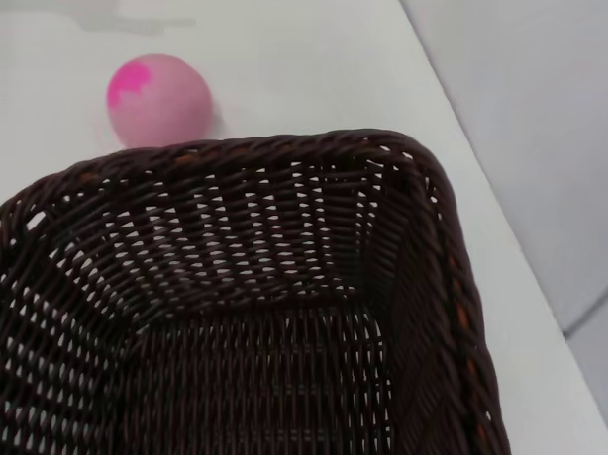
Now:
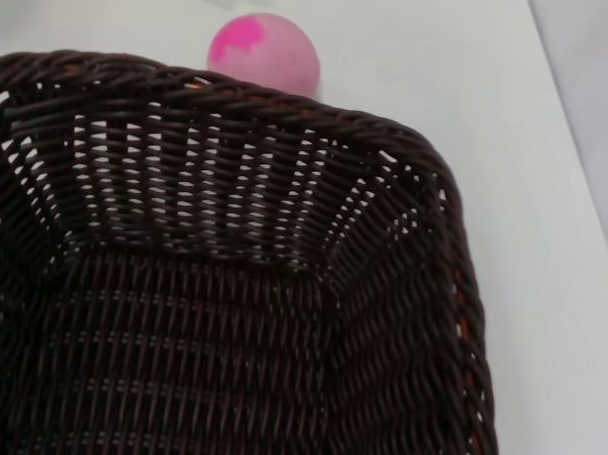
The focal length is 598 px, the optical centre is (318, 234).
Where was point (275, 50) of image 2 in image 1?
[164, 86]
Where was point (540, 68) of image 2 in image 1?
[416, 55]
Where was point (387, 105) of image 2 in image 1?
[284, 114]
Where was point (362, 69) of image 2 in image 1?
[256, 86]
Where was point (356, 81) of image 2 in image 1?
[252, 98]
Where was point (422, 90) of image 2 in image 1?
[313, 94]
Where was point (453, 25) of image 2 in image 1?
[331, 31]
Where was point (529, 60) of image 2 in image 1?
[405, 50]
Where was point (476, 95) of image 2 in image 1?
[362, 90]
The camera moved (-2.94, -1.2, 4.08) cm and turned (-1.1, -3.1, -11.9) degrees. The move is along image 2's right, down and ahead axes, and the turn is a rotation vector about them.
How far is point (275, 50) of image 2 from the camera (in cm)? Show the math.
Same point in image 1: (164, 86)
Lens distortion: small
Without the rotation = (164, 86) rotated by (1.1, 3.1, 11.9) degrees = (232, 50)
Disparity in x = 232 − 275 = -43 px
Pixels from centre = 232 − 318 = -86 px
Depth = (focal length × move right − pixels from centre × move ahead) / disparity = (598 × (-2.94) − (-86) × 4.08) / (-43) = (-1758.12 − (-350.88)) / (-43) = -1407.24 / (-43) = 32.7 cm
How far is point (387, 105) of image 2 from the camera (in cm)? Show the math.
Same point in image 1: (284, 114)
Lens distortion: small
Without the rotation = (284, 114) rotated by (1.1, 3.1, 11.9) degrees = (343, 101)
Disparity in x = 343 − 387 = -44 px
Pixels from centre = 343 − 318 = 25 px
Depth = (focal length × move right − pixels from centre × move ahead) / disparity = (598 × (-2.94) − 25 × 4.08) / (-44) = (-1758.12 − 102) / (-44) = -1860.12 / (-44) = 42.3 cm
